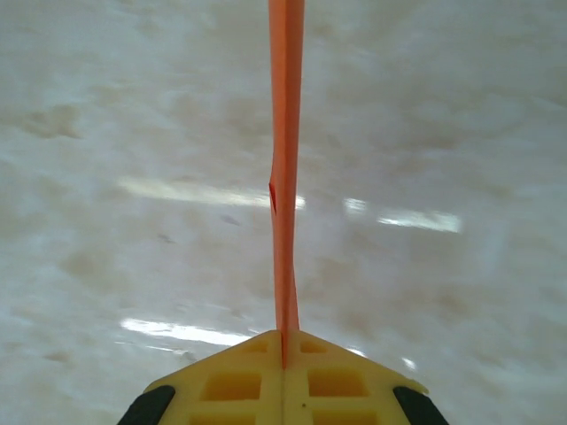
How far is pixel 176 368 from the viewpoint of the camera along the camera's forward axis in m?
0.269

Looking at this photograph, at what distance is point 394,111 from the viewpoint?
9.61 inches

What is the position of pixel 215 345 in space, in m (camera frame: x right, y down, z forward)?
(-0.052, 0.099, 0.265)

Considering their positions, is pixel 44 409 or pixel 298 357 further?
pixel 44 409

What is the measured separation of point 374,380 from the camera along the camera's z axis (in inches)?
2.54

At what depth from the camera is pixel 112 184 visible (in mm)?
268

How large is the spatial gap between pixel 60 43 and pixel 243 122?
15.8 cm

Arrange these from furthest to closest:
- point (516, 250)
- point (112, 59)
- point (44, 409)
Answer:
1. point (44, 409)
2. point (112, 59)
3. point (516, 250)

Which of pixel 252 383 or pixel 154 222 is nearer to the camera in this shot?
pixel 252 383

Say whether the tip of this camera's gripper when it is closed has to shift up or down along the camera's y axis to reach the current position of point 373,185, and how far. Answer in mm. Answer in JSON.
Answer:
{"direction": "up", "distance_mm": 57}

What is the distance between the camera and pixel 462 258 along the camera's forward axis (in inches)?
9.58

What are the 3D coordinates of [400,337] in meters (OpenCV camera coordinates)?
(0.085, 0.088, 0.250)

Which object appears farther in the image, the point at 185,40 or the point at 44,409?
the point at 44,409

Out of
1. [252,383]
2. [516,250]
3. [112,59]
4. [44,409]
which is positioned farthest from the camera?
[44,409]

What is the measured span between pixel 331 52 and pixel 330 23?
0.068ft

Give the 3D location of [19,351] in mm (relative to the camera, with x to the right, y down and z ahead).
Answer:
(-218, 112, 284)

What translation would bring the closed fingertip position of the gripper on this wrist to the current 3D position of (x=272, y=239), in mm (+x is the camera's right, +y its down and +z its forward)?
(-9, -18, 164)

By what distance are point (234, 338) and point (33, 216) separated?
0.618 feet

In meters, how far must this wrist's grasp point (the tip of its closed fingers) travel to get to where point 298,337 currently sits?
0.012

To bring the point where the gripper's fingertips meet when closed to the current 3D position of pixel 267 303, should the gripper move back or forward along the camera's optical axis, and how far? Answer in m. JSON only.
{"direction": "forward", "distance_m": 0.166}

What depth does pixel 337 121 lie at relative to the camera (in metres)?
0.248

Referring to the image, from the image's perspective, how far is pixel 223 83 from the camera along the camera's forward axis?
256 mm

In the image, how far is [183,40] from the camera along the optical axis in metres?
0.257

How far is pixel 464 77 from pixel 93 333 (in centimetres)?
33.7

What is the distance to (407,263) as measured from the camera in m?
0.248

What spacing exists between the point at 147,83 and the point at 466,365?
31.2cm

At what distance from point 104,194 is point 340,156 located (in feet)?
0.601
